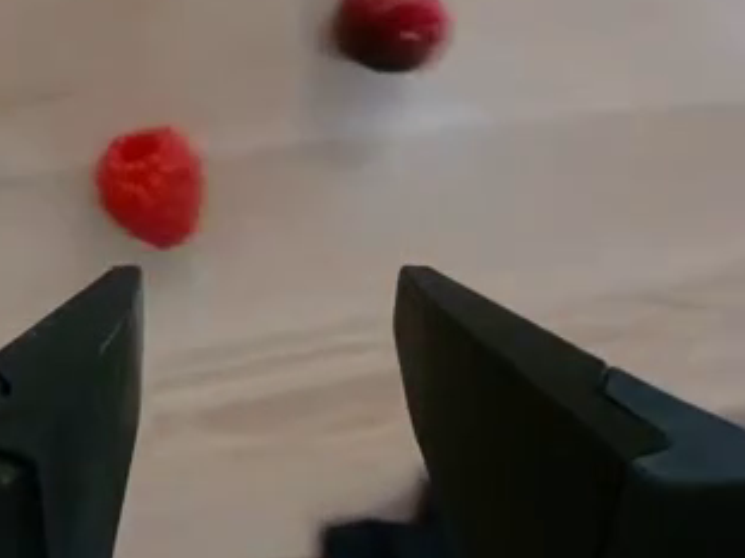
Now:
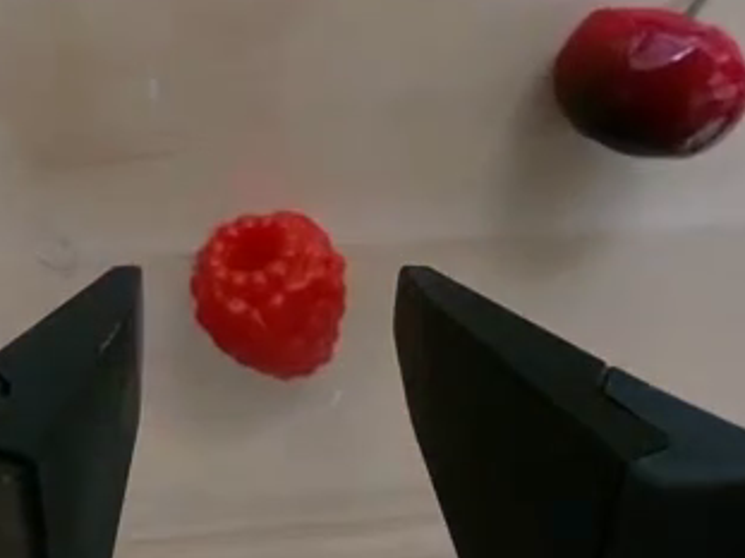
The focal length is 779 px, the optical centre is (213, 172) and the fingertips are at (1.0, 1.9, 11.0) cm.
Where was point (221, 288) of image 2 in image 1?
[115, 176]
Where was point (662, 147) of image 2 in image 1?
[407, 68]
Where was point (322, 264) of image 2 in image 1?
[186, 158]
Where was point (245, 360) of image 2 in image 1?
[133, 232]
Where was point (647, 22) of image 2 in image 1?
out of view
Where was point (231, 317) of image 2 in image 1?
[123, 194]
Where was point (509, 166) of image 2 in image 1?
[308, 87]
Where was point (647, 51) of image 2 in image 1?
[387, 3]
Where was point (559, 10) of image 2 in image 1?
out of view
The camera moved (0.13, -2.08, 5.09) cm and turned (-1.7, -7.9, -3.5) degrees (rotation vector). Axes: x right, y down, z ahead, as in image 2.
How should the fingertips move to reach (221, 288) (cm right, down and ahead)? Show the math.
Same point in image 1: (115, 176)
Lens distortion: small
Corrected for the turn = (115, 176) rotated by (1.7, 7.9, 3.5) degrees = (223, 150)
Shift in y = 150 - 288 = -138 px
Pixels from centre = 150 - 172 = -22 px
Depth = (focal length * move down - pixels from centre * move ahead) / shift = (779 * (-2.08) - (-22) * 5.09) / (-138) = (-1620.32 - (-111.98)) / (-138) = -1508.34 / (-138) = 10.9 cm
Right of the camera = (x - centre x) * depth / focal length = (221 - 213) * 10.9 / 779 = 0.1 cm
Down from the camera = (y - centre y) * depth / focal length = (288 - 172) * 10.9 / 779 = 1.6 cm
Offset = (right, down, depth) - fingertips = (0.1, 1.6, 10.9) - (1.0, 1.9, 11.0) = (-0.9, -0.3, -0.1) cm
Would the fingertips close on that exact spot? yes
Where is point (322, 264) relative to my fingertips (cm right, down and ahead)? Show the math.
Same point in image 1: (186, 158)
Lens distortion: small
Corrected for the turn = (186, 158) rotated by (1.7, 7.9, 3.5) degrees = (295, 136)
Shift in y = 136 - 264 = -128 px
Pixels from centre = 136 - 172 = -36 px
Depth = (focal length * move down - pixels from centre * move ahead) / shift = (779 * (-2.08) - (-36) * 5.09) / (-128) = (-1620.32 - (-183.24)) / (-128) = -1437.08 / (-128) = 11.2 cm
Right of the camera = (x - centre x) * depth / focal length = (322 - 213) * 11.2 / 779 = 1.6 cm
Down from the camera = (y - centre y) * depth / focal length = (264 - 172) * 11.2 / 779 = 1.3 cm
Offset = (right, down, depth) - fingertips = (1.6, 1.3, 11.2) - (1.0, 1.9, 11.0) = (0.6, -0.6, 0.2) cm
Would the fingertips close on that exact spot? yes
